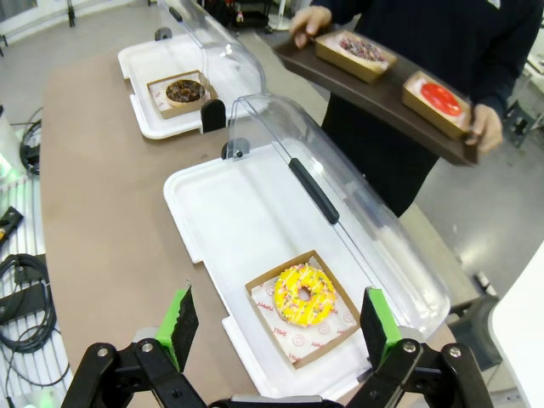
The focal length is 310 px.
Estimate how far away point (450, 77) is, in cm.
48.5
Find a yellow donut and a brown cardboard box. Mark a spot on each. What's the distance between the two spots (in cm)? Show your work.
Yellow donut: pixel (299, 312), depth: about 42.7 cm
Brown cardboard box: pixel (454, 127), depth: about 40.3 cm
Difference across the image: about 36.5 cm
Depth difference = 42.7 - 40.3 = 2.4 cm
Straight-line distance = sqrt(difference across the image^2 + depth difference^2) = sqrt(36.5^2 + 2.4^2) = 36.6 cm
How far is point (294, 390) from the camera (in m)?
0.38
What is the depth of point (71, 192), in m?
0.52
